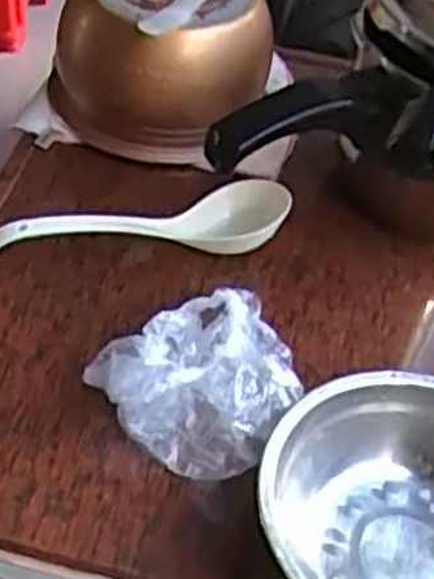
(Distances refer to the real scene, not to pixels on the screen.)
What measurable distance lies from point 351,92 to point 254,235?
0.396 feet

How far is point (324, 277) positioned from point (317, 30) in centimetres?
63.6

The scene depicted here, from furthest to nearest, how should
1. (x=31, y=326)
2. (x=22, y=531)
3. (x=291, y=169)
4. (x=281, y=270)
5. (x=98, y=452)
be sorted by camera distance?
(x=291, y=169) > (x=281, y=270) > (x=31, y=326) > (x=98, y=452) > (x=22, y=531)

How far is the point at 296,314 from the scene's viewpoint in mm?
669

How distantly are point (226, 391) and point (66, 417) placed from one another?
0.110m

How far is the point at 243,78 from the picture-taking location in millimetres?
738

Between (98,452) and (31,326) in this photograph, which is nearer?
(98,452)

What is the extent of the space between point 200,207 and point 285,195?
64 mm

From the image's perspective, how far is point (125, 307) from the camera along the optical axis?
0.637 m

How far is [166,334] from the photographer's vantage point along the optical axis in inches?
21.62

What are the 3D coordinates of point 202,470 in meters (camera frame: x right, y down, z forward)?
(-0.009, 0.113, 0.547)

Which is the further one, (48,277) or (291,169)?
(291,169)

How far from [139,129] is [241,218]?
0.452 feet

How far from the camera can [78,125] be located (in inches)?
30.68

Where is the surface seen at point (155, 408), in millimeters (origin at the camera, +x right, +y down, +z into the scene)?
(-39, 76, 561)

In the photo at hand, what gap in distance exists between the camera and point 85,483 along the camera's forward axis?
0.529m

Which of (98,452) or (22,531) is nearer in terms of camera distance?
(22,531)

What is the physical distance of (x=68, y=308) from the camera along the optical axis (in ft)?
2.047

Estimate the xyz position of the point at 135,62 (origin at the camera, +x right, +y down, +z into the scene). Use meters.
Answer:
(-0.067, -0.184, 0.722)

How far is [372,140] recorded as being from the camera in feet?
2.086

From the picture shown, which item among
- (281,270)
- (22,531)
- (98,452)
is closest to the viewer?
(22,531)

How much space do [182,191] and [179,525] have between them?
327 mm

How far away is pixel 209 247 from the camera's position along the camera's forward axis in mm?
676
